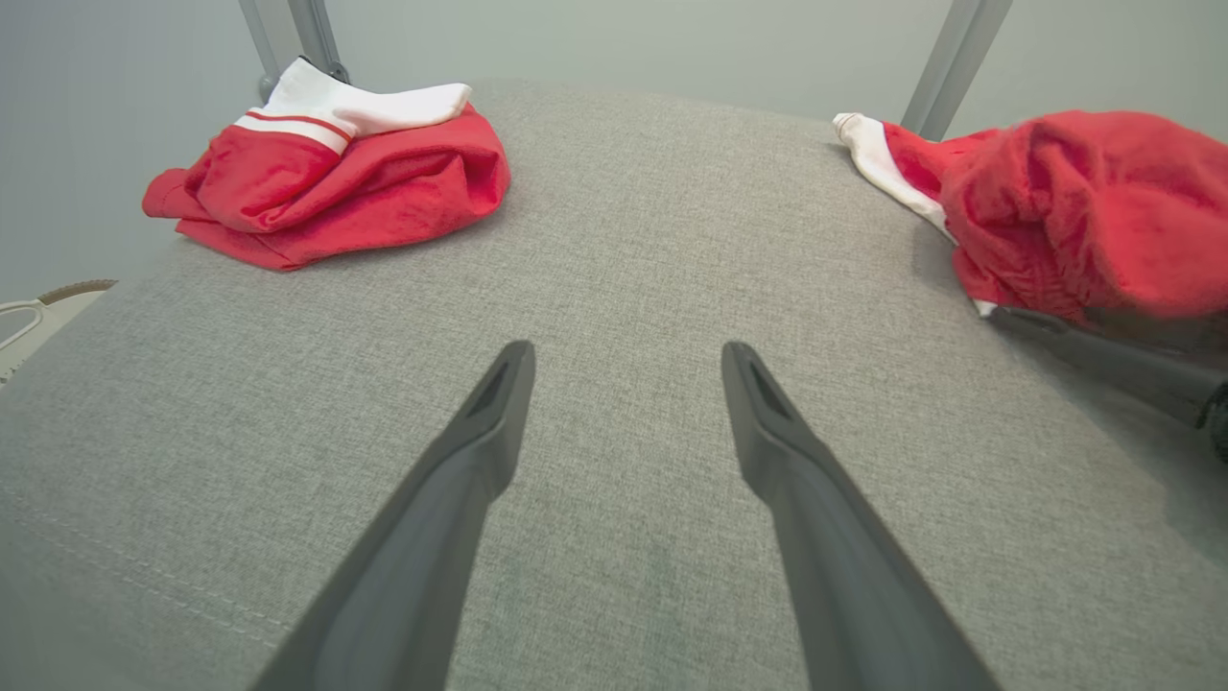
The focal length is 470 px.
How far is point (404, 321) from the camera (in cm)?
19.8
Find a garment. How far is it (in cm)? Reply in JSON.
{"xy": [1076, 200], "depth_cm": 18.1}
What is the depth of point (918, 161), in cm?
28.7
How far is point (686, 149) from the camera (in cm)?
31.7
